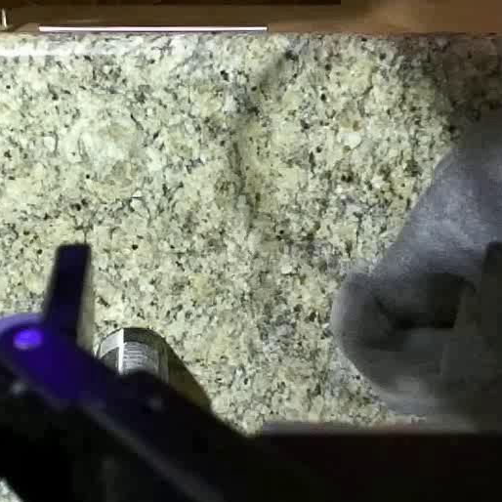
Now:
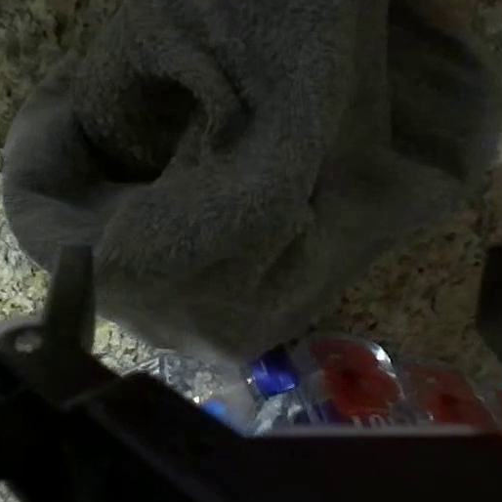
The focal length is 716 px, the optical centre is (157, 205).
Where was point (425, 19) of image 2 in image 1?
out of view
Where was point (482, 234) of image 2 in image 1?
out of view
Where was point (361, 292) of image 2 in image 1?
out of view
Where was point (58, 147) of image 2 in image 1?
[372, 319]
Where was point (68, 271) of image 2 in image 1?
on the gripper
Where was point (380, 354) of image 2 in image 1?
out of view
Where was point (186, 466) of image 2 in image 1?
on the gripper
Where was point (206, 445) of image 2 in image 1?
on the gripper
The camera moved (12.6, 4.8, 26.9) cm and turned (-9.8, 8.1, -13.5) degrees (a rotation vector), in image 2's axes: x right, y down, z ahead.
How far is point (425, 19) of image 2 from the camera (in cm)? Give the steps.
Match in image 1: out of view, so can't triangulate
Depth by eye ≈ 36.3 cm
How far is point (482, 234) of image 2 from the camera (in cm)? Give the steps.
Match in image 1: out of view, so can't triangulate
Depth by eye ≈ 44.0 cm
